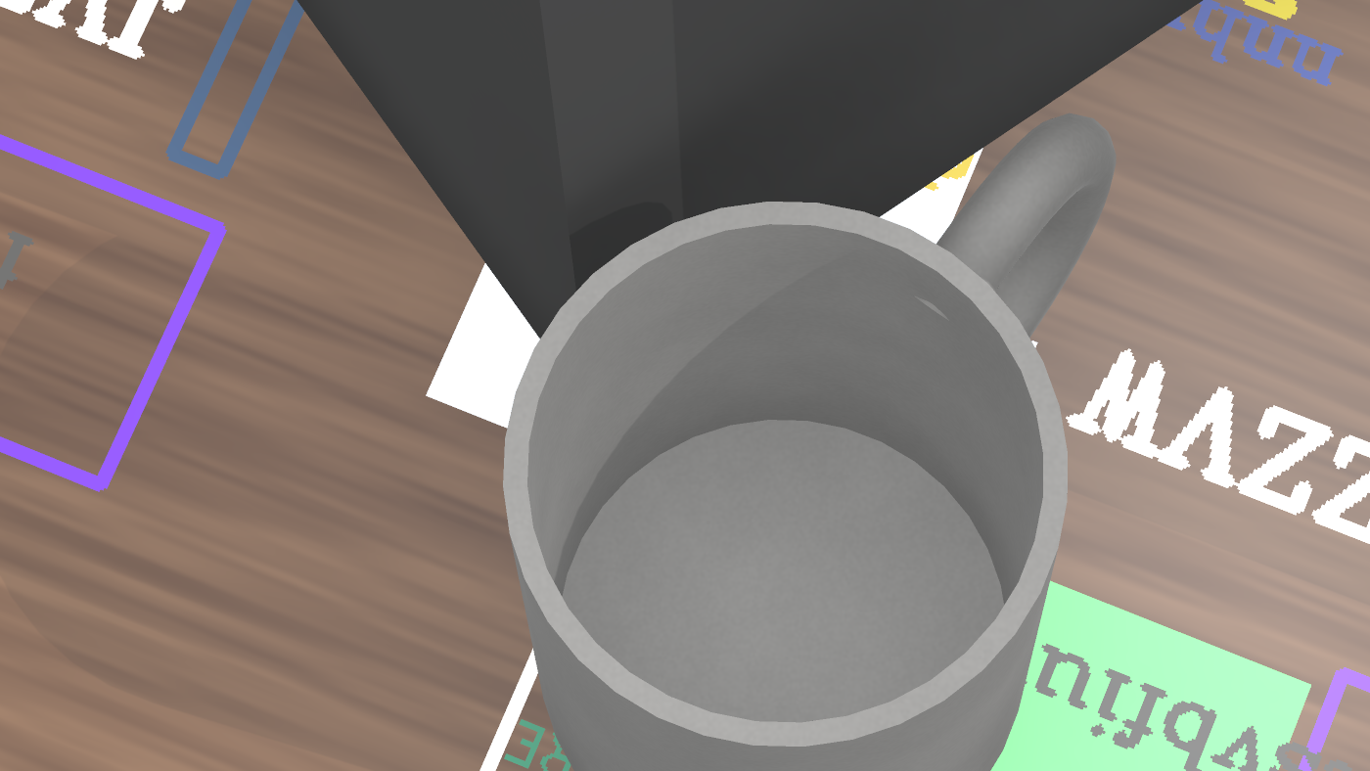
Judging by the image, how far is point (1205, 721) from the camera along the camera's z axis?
673mm

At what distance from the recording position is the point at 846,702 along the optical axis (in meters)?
0.670

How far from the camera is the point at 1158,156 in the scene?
696 mm

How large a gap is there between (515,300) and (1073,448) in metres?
0.083

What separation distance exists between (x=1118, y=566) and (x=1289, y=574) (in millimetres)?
24

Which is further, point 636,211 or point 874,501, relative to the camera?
point 874,501

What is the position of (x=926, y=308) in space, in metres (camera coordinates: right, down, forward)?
(0.031, -0.010, 0.610)

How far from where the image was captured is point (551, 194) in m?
0.601

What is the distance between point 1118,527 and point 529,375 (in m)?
0.123

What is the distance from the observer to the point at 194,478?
0.685m

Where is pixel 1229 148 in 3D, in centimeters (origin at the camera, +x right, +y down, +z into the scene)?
(7.9, -3.5, 69.6)

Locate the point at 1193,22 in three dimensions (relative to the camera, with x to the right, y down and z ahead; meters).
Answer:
(0.075, -0.053, 0.702)

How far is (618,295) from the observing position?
59.8cm

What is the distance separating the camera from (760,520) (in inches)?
26.69

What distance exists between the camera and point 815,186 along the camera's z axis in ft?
2.164

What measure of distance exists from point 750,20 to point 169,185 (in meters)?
0.145

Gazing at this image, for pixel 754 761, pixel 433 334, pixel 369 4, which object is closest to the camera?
pixel 754 761

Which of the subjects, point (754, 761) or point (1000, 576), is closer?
point (754, 761)

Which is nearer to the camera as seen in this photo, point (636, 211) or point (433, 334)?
point (636, 211)

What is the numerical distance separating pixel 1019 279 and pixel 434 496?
91mm

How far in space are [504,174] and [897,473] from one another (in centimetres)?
8.6

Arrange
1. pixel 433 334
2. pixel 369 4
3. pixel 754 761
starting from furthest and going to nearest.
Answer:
pixel 433 334 > pixel 369 4 > pixel 754 761

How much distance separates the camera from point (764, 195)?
648mm
